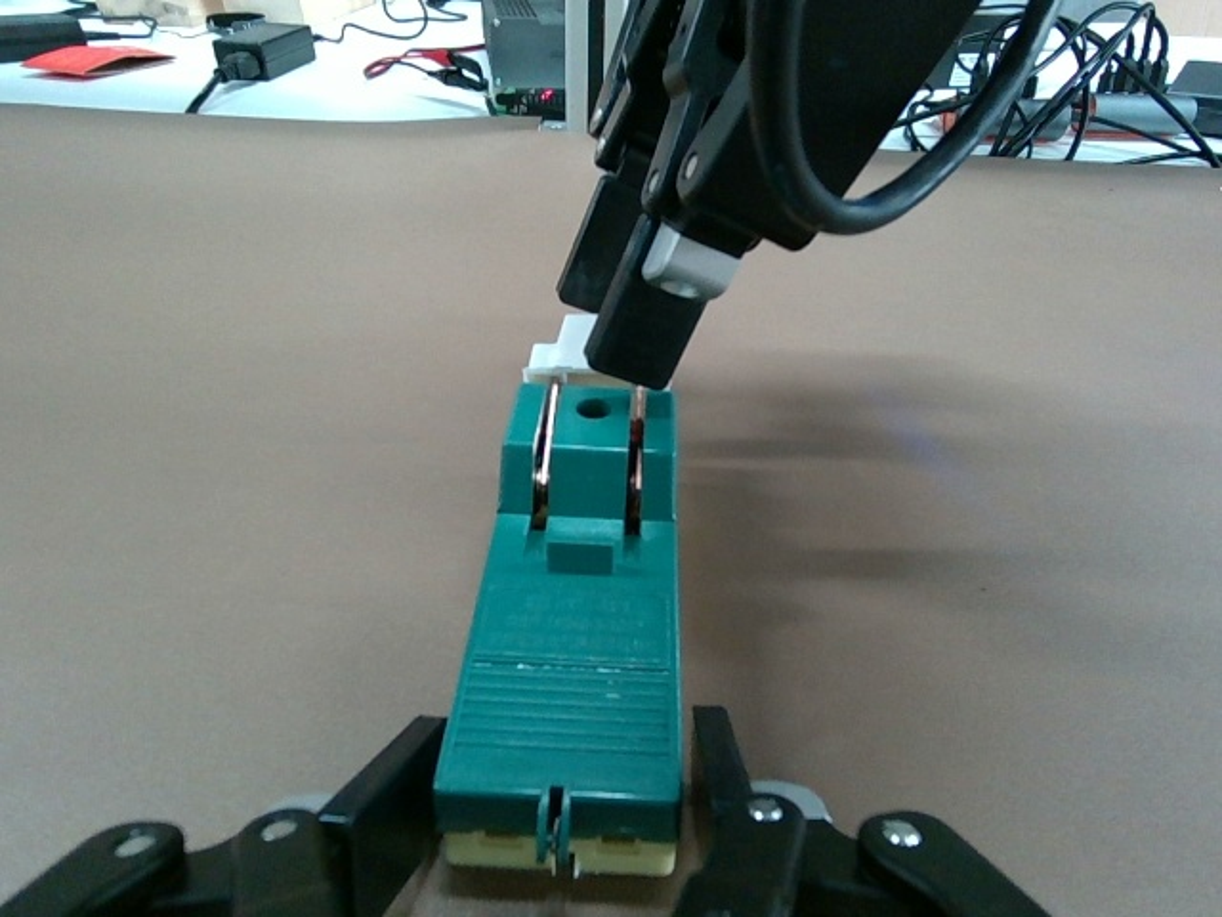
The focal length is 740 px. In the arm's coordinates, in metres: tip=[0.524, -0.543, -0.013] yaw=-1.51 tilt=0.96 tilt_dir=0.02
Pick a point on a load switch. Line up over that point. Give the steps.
Load switch: at (575, 612)
Going straight down, the gripper lands at: (570, 746)
Gap right in the picture ≈ 0.002 m
Gap up in the picture ≈ 0.009 m
Picture right, in the arm's axes = (cos(yaw), sin(yaw)) = (cos(-1.51), sin(-1.51)) = (0.061, -0.998)
Picture up, in the arm's axes = (-sin(yaw), cos(yaw)) = (0.998, 0.061)
Move = gap right * picture right + gap up * picture up = 0.002 * (0.061, -0.998) + 0.009 * (0.998, 0.061) = (0.009, -0.001) m
Goal = tip + move = (0.524, -0.543) + (0.009, -0.001) = (0.533, -0.544) m
Distance to move = sqrt(0.009^2 + (-0.001)^2) = 0.009 m
Lined up to begin with (within 0.02 m)? 0.009 < 0.02, so yes
